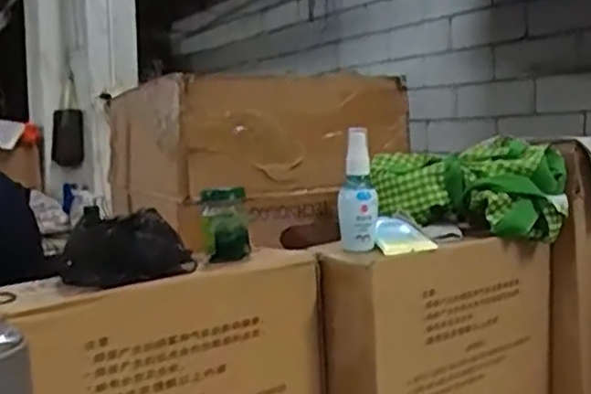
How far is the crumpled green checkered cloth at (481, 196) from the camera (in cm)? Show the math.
Endpoints: (369, 167), (567, 197)
Real size ~ 22.6 cm
Apparent size = sqrt((567 - 369)**2 + (197 - 167)**2) = 200 px
Focal length ~ 700 px
Distance = focal length * real size / apparent size = 700 * 22.6 / 200 = 79.1 cm
